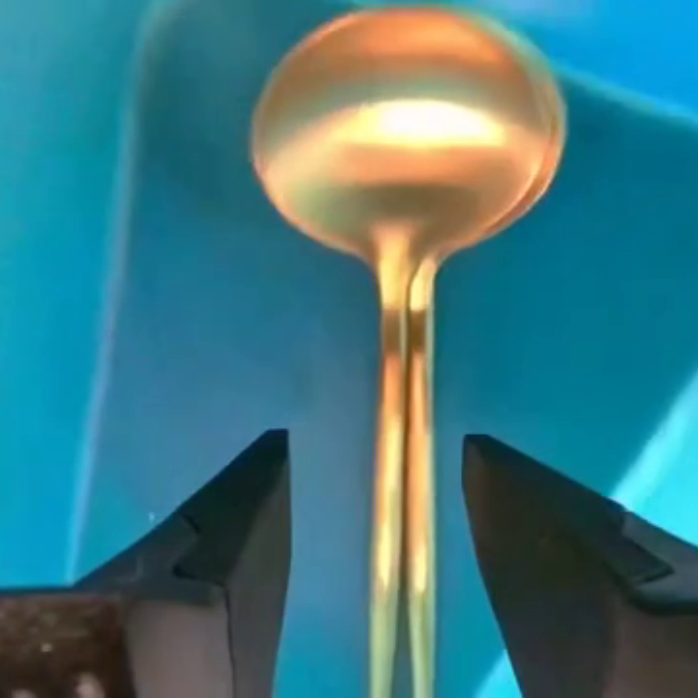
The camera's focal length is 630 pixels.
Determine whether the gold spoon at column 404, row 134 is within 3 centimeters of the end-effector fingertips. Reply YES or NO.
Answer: NO
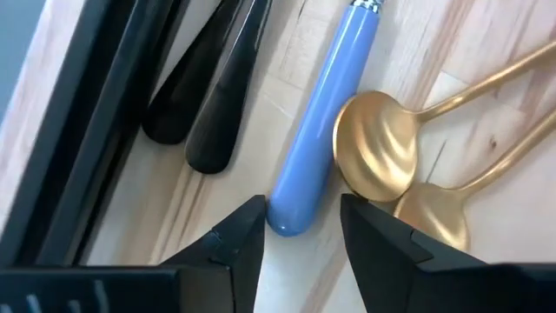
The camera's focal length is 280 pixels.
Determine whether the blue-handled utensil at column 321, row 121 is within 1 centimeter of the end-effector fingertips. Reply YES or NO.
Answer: NO
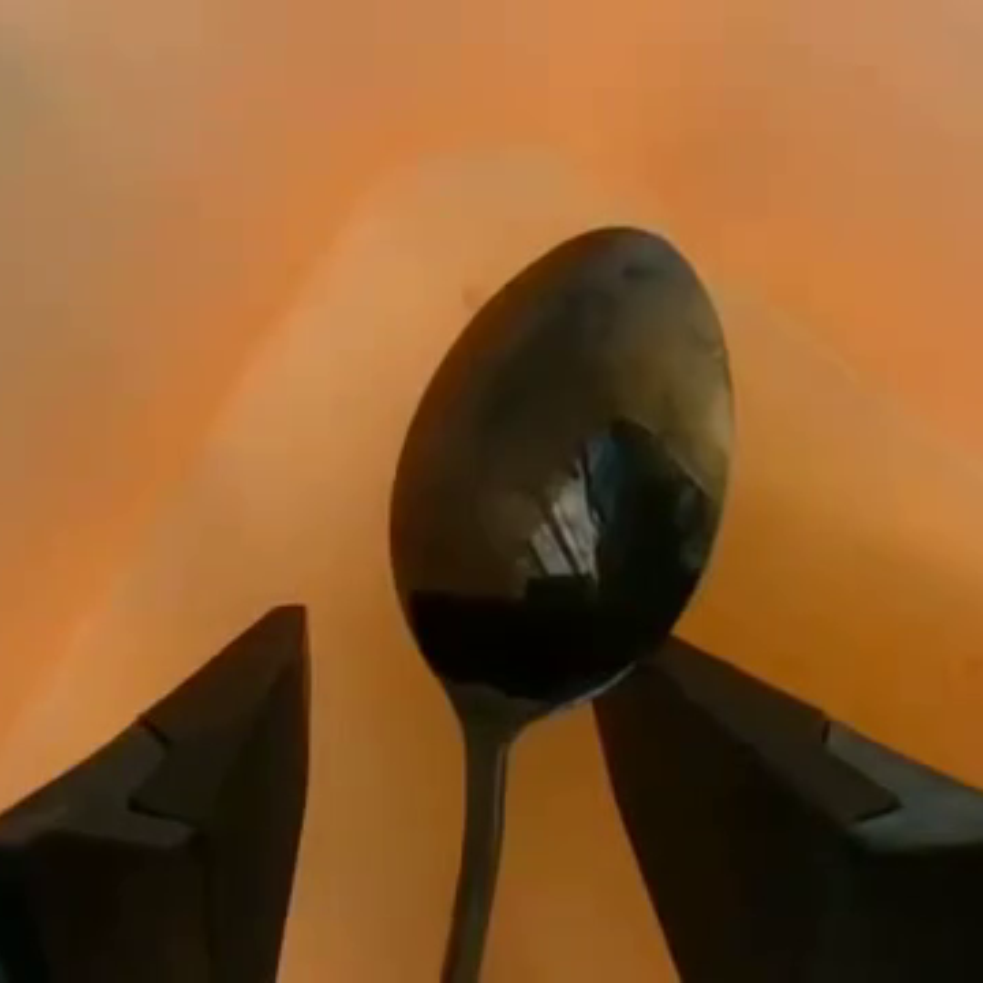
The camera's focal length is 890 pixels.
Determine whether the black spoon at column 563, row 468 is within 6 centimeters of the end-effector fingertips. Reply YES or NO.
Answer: YES
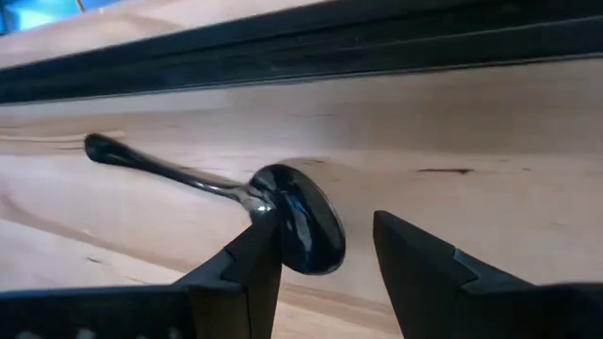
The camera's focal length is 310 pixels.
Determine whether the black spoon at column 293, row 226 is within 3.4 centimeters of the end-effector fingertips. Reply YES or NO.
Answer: YES
